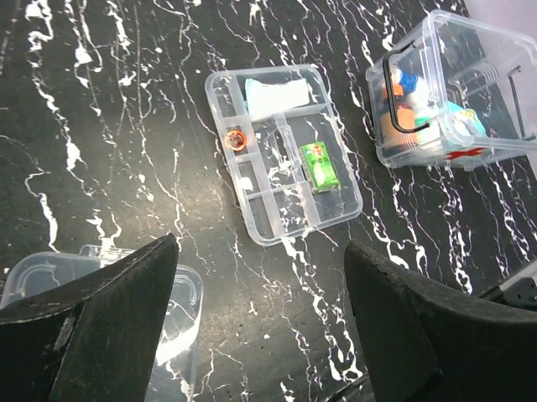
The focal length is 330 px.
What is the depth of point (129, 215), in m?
0.332
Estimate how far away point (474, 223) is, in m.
0.519
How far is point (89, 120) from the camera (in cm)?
33.4
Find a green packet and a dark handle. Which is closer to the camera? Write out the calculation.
Green packet: at (321, 176), depth ≈ 39.9 cm
Dark handle: at (392, 52), depth ≈ 44.2 cm
Comparison: 39.9 < 44.2
Answer: green packet
